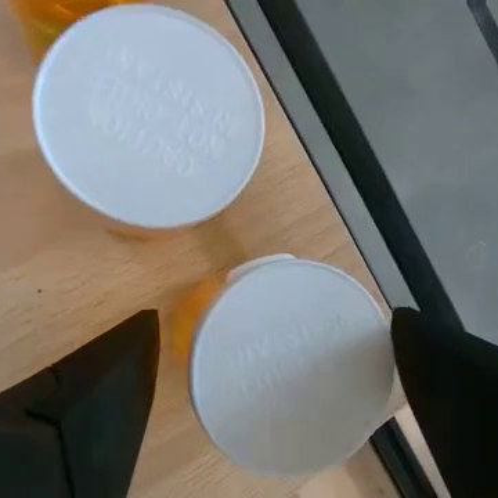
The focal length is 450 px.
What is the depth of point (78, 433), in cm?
6.2
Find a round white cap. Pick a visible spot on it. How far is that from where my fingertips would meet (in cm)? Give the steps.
Where the fingertips would meet: pixel (284, 326), depth: about 10.9 cm
Round white cap: pixel (150, 112), depth: about 8.8 cm
Forward = object depth - fingertip depth = 8.8 - 10.9 = -2.1 cm
Right of the fingertips: about -2.8 cm
Down from the fingertips: about -4.6 cm
Distance = sqrt(forward^2 + right^2 + down^2) = sqrt((-2.1)^2 + (-2.8)^2 + (-4.6)^2) = 5.8 cm
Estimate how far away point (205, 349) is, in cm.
8.8
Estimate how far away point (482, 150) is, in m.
1.428
